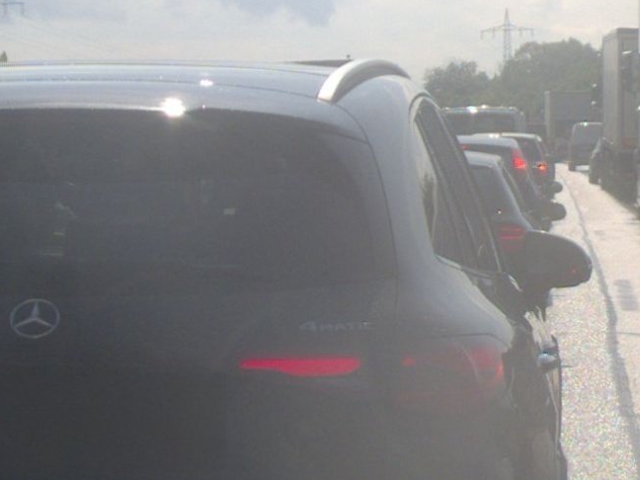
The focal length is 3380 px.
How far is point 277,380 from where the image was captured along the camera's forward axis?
19.1 feet

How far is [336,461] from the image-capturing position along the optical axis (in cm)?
587

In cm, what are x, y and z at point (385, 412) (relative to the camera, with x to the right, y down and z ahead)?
(11, 30, 591)

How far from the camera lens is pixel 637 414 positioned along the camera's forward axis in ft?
59.3

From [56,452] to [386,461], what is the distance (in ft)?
1.88

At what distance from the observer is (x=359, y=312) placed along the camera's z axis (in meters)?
5.97

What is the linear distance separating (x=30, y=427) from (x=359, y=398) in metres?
0.58

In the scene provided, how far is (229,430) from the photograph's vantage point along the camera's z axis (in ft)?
19.2

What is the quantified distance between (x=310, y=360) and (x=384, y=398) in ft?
0.55

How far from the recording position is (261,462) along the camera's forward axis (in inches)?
231

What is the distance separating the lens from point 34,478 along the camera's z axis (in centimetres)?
598

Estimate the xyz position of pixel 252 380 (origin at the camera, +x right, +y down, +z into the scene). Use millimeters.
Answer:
(-116, 240, 5835)

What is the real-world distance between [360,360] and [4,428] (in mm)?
631

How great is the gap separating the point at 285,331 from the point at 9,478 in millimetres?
552

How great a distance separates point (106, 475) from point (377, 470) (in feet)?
1.55

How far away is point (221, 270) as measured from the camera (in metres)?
6.87

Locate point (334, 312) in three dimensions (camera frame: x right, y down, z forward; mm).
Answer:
(24, 127, 5972)

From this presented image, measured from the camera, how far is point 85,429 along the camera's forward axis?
235 inches
